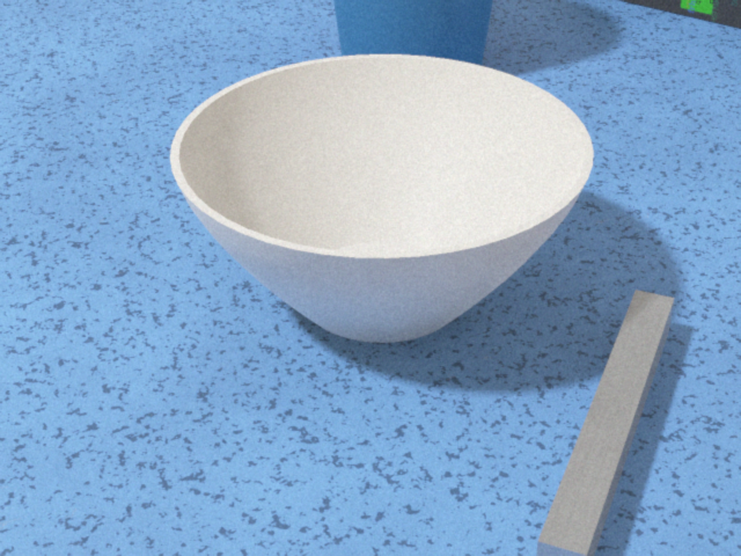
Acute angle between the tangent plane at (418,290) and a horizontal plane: 61°
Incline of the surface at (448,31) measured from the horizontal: 84°
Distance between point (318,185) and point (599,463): 16 cm
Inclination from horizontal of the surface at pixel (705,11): 90°
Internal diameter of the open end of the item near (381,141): 13 cm
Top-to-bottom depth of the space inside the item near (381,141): 6 cm
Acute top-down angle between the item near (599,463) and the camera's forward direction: 23°
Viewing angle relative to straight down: 55°
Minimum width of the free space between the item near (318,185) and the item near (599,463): 3 cm
